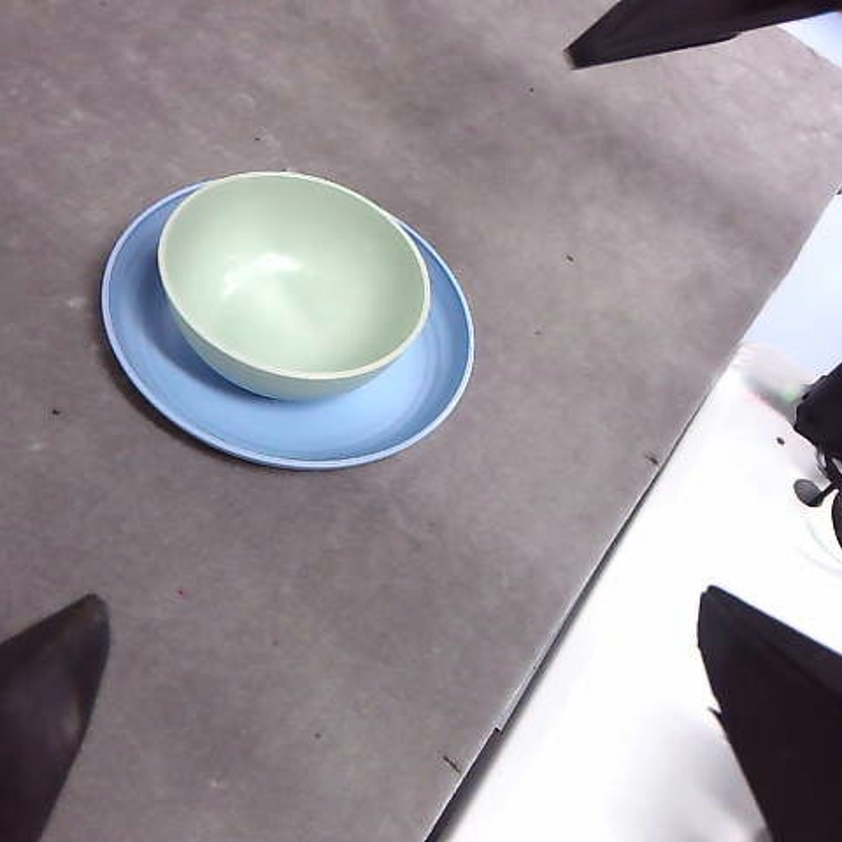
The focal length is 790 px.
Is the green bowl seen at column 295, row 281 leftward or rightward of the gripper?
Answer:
left
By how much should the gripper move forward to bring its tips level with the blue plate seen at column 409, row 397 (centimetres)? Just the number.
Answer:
31.6
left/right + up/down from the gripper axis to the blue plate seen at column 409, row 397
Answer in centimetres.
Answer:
0.1 right / 7.1 down
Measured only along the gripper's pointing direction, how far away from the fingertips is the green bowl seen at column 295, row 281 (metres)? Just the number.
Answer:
0.361
